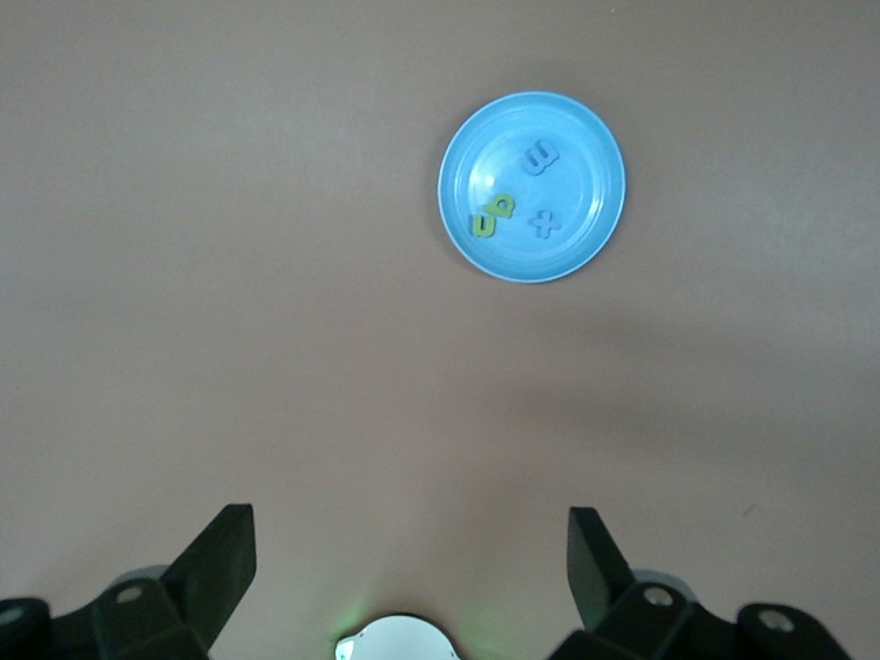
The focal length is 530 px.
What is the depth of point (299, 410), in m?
0.667
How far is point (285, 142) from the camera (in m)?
0.602
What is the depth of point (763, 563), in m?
0.666
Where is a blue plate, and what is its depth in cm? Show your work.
Location: (532, 178)
Endpoints: (532, 92), (532, 282)
Size in pixels = 282 - 92 = 190 px
Actual size ≈ 19.9 cm
Depth = focal length * actual size / size in pixels = 530 * 19.9 / 190 = 55.5 cm
